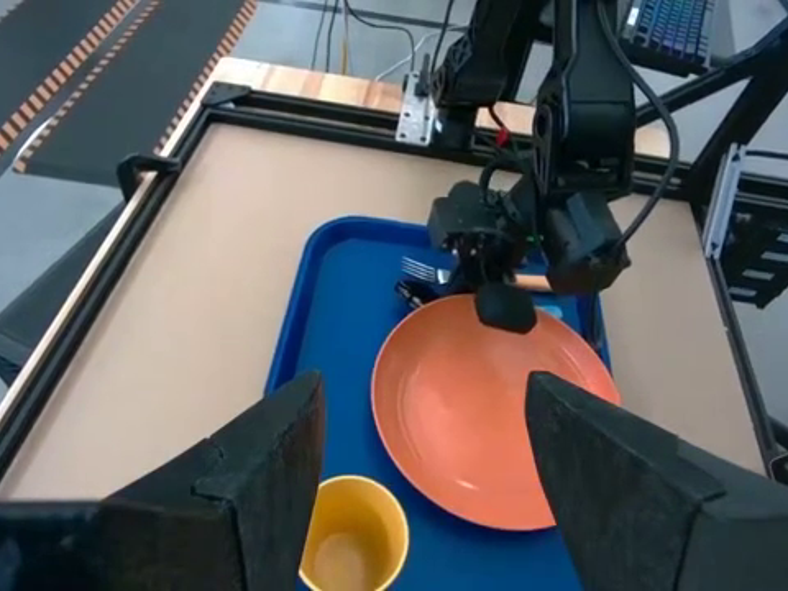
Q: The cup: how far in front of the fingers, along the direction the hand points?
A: 285 millimetres along the approach axis.
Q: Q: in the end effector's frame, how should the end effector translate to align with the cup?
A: 30 millimetres left and 315 millimetres down should do it.
